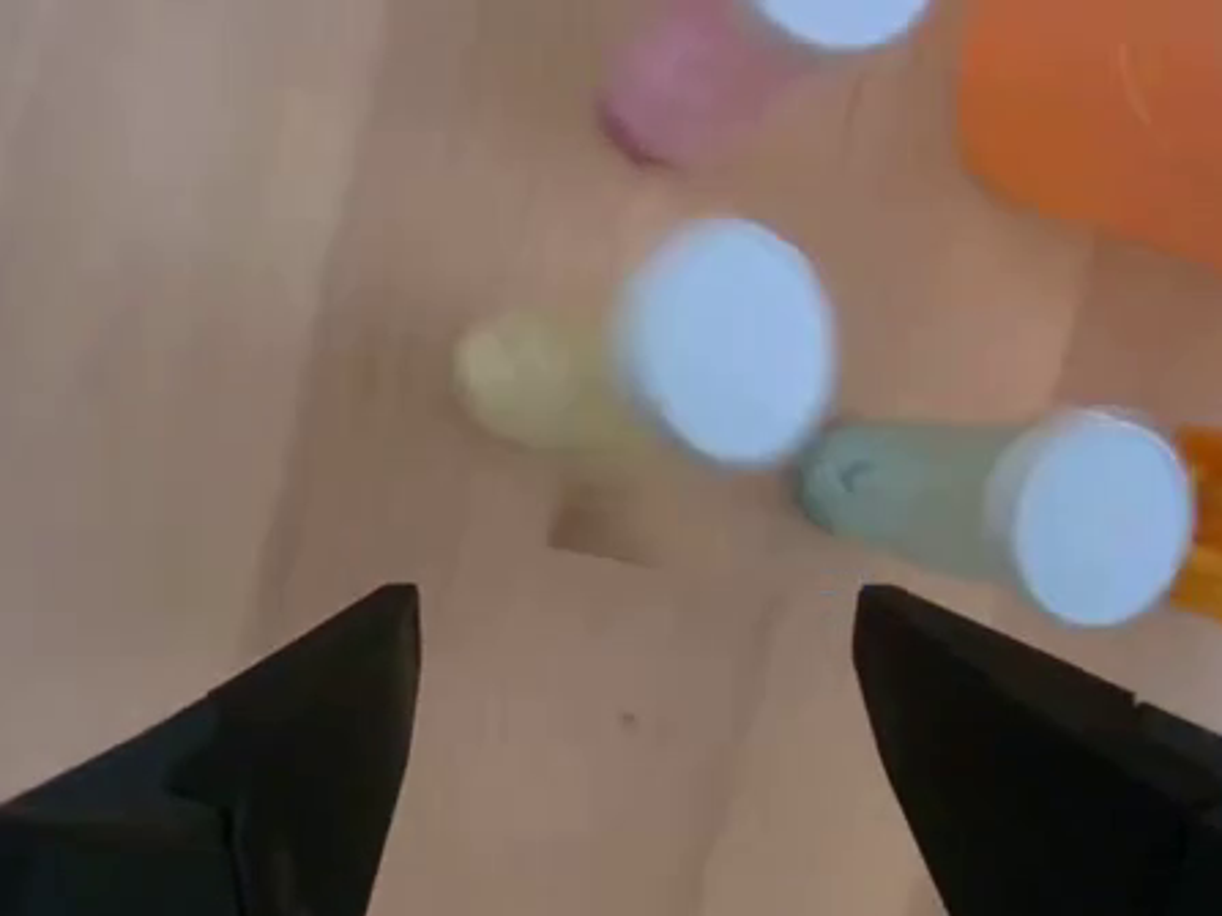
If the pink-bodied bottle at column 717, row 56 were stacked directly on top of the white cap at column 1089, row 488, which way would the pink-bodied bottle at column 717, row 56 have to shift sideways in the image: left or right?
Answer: Right.
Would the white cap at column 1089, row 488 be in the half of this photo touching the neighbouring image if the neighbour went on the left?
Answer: No.
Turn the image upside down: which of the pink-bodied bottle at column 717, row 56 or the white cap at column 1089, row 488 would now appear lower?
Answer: The pink-bodied bottle.
